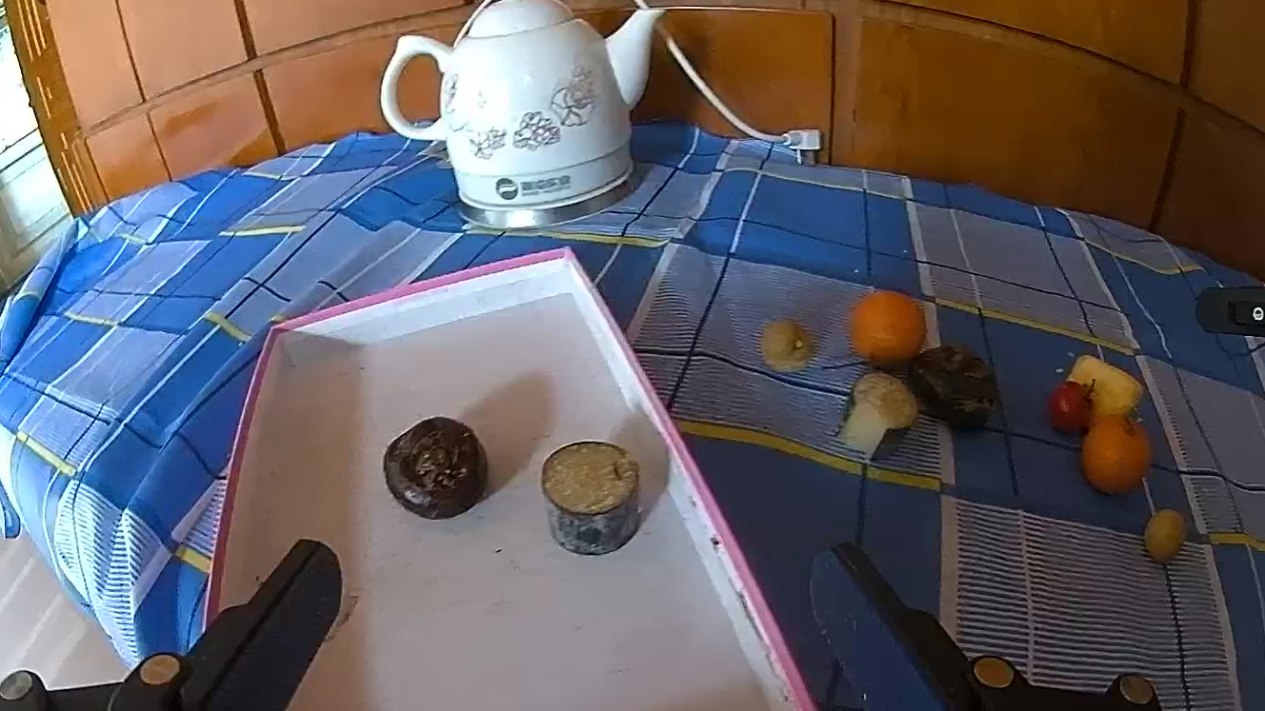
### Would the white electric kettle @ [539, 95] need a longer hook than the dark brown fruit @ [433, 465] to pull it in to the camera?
Yes

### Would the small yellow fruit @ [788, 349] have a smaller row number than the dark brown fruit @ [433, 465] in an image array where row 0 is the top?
Yes

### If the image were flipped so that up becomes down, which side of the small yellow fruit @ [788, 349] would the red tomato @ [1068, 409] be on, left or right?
Right

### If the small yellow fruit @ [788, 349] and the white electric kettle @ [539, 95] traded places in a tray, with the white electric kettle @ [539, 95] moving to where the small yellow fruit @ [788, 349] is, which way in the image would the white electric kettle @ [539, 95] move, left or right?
Right

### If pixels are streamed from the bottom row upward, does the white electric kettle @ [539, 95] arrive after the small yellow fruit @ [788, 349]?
Yes

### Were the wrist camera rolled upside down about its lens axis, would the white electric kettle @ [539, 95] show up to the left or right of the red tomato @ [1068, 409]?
Right

